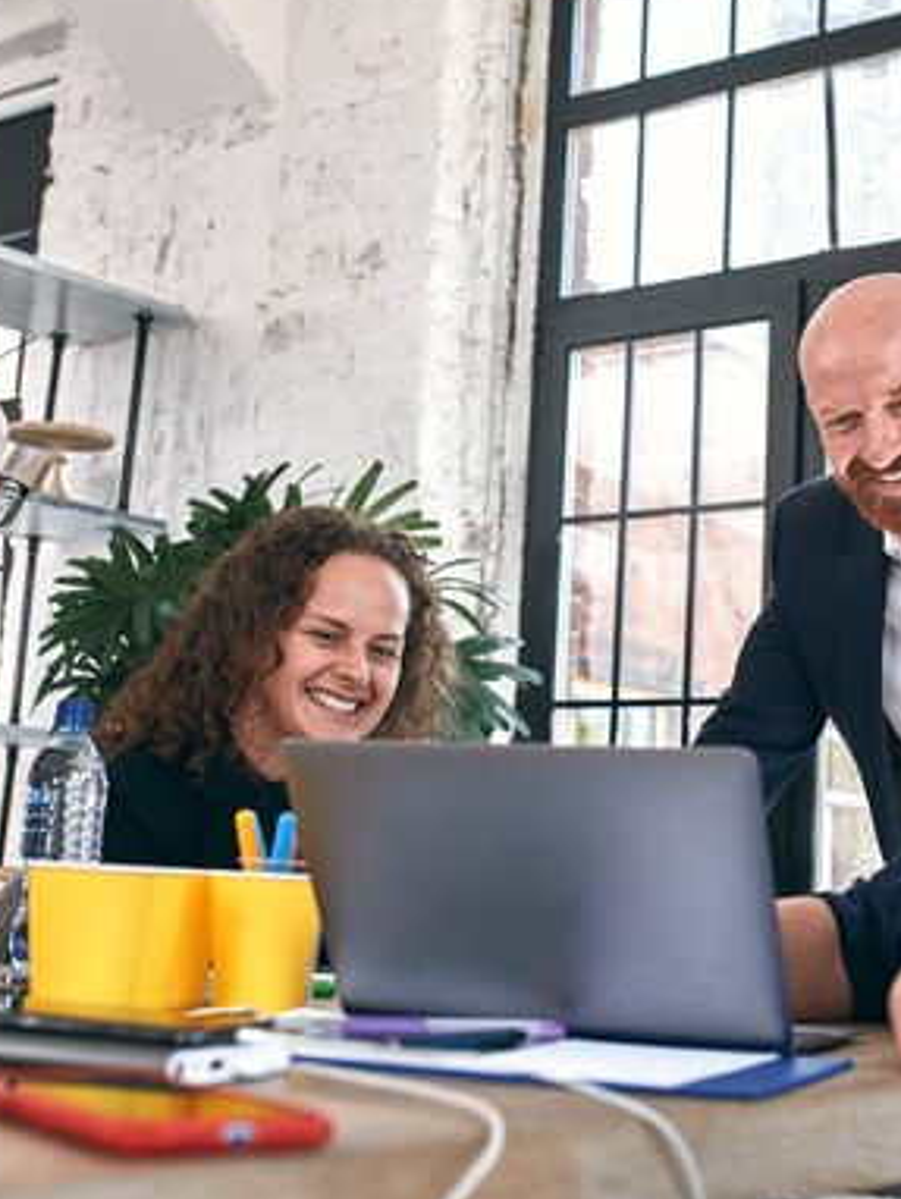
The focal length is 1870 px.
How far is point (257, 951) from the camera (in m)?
1.146
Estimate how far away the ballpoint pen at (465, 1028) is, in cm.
98.8
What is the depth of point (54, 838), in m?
1.902
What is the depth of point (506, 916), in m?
1.032
